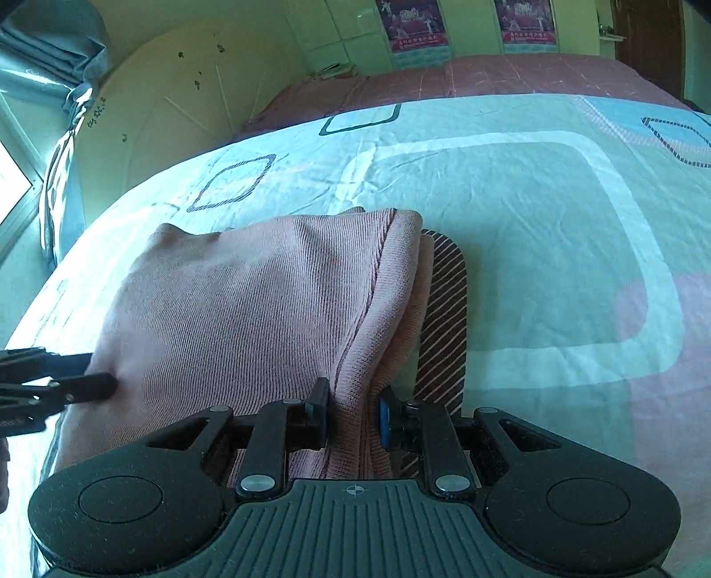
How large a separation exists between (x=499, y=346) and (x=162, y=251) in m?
0.267

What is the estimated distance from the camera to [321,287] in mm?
181

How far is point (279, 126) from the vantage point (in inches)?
48.49

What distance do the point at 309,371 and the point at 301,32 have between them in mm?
2516

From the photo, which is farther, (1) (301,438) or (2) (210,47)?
(2) (210,47)

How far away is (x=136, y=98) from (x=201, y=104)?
13.33 inches

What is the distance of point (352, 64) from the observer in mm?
1851

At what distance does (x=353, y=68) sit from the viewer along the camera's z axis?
184.4 centimetres

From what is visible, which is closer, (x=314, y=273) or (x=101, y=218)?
(x=314, y=273)

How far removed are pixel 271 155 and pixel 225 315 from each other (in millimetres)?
301

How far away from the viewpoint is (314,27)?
166.6 centimetres

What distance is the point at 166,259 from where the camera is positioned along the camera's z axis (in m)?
0.241

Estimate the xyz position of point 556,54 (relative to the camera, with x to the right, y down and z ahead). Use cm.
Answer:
(103.4, -130.4, 109.4)

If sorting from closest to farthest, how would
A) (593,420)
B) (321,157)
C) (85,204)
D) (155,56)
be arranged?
1. (593,420)
2. (321,157)
3. (85,204)
4. (155,56)

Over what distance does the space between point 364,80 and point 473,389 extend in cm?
186.1

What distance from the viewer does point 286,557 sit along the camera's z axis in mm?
39

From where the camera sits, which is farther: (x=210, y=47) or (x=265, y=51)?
(x=265, y=51)

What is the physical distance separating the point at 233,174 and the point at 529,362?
41.2cm

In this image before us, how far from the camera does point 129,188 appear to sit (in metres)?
0.823

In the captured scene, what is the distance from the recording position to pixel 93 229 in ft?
1.653

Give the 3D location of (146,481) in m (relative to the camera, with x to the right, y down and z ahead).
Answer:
(-0.041, 0.034, 0.049)

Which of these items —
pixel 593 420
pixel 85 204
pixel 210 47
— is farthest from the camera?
pixel 210 47

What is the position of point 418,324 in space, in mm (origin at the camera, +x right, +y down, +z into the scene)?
(29, 8, 155)
